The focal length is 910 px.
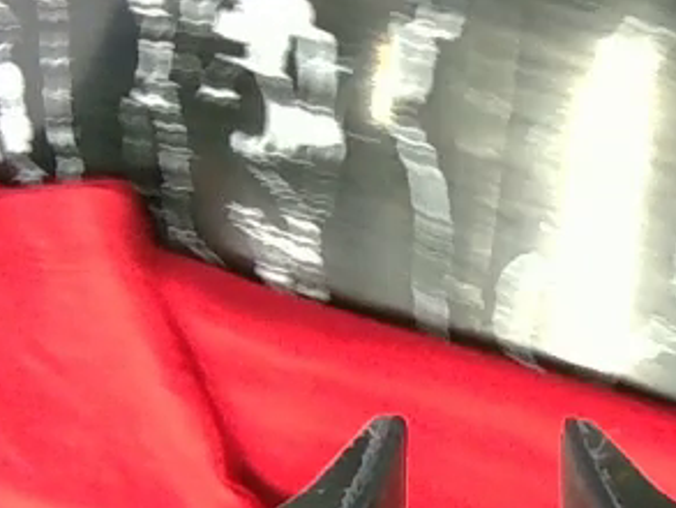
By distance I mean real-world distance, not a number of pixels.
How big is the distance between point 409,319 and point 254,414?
0.059 meters

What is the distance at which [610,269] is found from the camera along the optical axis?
0.648 feet

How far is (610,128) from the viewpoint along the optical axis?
18.9 centimetres

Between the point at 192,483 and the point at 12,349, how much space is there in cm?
8.9

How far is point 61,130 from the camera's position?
1.002 ft

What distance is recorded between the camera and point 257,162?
0.841 feet

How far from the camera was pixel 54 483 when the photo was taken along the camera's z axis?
0.320m

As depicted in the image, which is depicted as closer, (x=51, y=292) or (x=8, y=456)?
(x=51, y=292)

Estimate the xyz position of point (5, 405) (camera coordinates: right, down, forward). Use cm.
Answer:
(-11.4, 5.3, 33.4)

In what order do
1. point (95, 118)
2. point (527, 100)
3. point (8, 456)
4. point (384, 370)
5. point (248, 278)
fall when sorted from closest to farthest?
point (527, 100), point (384, 370), point (248, 278), point (95, 118), point (8, 456)

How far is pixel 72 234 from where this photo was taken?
28.6cm

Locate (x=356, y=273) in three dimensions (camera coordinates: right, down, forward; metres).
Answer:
(0.005, 0.005, 0.245)

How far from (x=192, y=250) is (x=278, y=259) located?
0.034m

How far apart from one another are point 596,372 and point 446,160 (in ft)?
0.203

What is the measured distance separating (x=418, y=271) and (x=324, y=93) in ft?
0.167

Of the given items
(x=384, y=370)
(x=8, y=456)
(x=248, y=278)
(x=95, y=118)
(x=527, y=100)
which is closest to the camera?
(x=527, y=100)

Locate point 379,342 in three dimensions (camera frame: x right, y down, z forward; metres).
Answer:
(0.011, 0.023, 0.239)

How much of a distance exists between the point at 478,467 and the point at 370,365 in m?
0.039

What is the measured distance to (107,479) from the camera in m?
0.304

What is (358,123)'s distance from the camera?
231mm

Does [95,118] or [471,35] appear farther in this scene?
[95,118]

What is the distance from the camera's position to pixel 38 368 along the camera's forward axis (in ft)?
1.049

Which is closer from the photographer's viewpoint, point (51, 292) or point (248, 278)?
point (248, 278)
